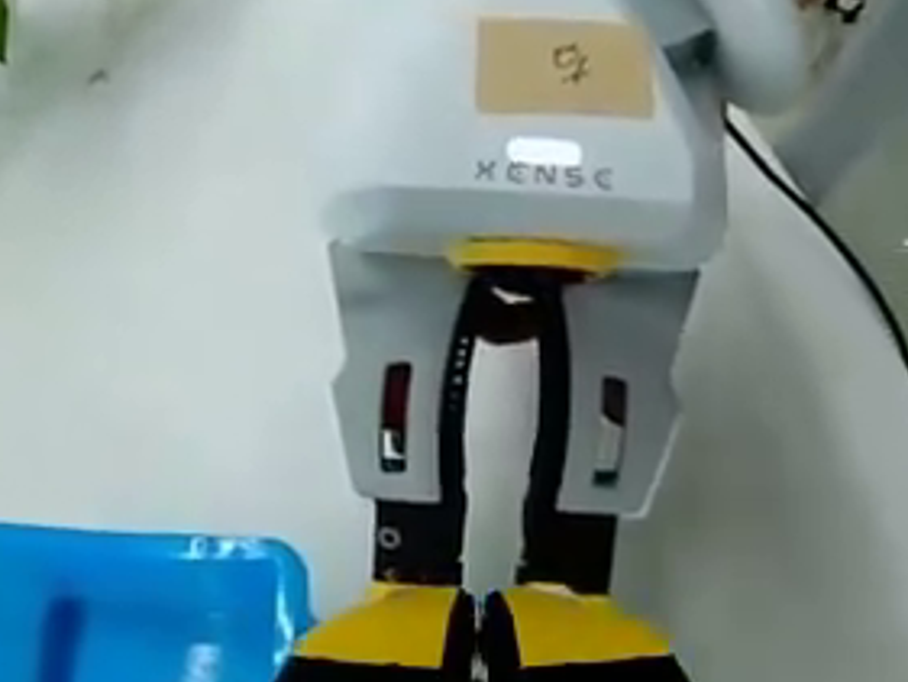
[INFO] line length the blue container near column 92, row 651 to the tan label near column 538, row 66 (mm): 236
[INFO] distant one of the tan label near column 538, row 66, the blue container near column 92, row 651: blue container
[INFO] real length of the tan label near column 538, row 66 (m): 0.025
